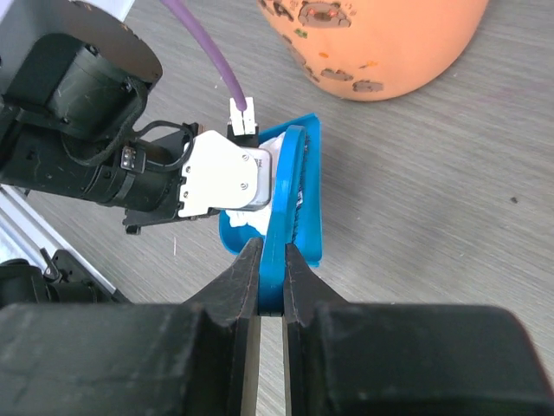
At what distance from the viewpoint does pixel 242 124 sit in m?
0.222

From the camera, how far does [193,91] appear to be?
1.590 feet

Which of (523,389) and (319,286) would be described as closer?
(523,389)

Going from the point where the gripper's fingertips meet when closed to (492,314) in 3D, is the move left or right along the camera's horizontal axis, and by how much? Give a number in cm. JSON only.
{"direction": "right", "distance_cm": 2.5}

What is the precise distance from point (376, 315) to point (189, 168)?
0.242 m

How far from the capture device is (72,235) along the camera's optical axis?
52.4cm

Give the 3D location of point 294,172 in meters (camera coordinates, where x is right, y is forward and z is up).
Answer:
(0.008, 0.170, 0.018)

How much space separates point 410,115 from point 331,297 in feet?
1.102

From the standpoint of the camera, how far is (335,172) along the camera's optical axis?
15.33 inches

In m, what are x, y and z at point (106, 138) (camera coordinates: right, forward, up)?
(-0.108, 0.212, 0.044)

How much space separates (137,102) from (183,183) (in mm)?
76

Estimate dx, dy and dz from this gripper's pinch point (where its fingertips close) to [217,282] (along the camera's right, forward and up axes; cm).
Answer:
(-1.4, -5.3, -0.3)

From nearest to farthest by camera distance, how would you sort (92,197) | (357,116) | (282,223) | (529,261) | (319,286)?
(319,286) → (282,223) → (92,197) → (529,261) → (357,116)

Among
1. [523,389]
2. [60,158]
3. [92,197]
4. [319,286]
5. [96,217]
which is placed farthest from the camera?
[96,217]

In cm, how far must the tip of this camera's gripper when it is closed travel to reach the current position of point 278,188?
2.8

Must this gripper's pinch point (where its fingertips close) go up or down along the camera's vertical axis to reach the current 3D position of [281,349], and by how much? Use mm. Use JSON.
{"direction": "down", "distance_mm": 140}

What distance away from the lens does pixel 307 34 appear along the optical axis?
268 millimetres

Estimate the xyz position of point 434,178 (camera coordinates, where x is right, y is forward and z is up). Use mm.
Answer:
(162, 350, 30)

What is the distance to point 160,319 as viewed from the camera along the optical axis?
0.034 m

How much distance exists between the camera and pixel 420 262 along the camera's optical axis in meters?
0.341

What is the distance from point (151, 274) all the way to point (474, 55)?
46.6 centimetres

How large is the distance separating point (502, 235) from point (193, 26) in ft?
1.047

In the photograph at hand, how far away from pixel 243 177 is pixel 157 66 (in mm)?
84

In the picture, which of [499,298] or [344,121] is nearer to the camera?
[499,298]

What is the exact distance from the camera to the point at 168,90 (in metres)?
0.503

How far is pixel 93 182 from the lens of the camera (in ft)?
0.744

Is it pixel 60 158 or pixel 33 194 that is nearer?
pixel 60 158
